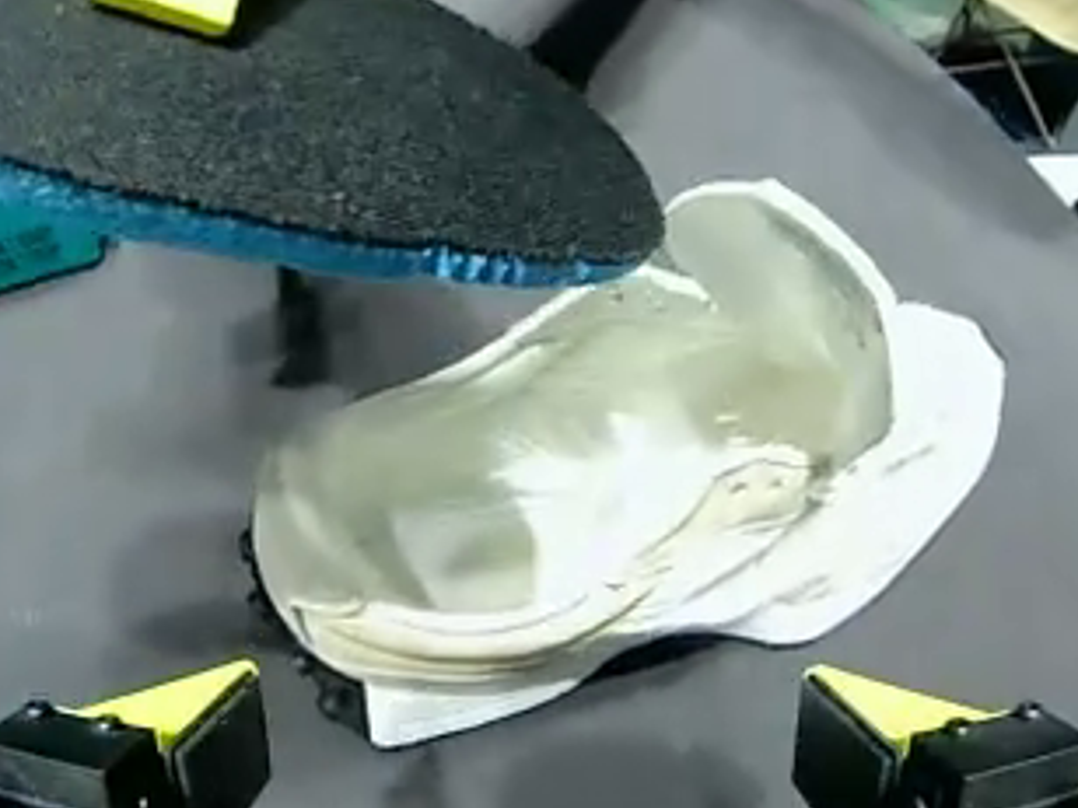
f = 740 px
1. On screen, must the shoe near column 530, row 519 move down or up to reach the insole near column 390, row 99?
up
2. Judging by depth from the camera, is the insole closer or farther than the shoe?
closer
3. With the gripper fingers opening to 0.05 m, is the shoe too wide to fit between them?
yes
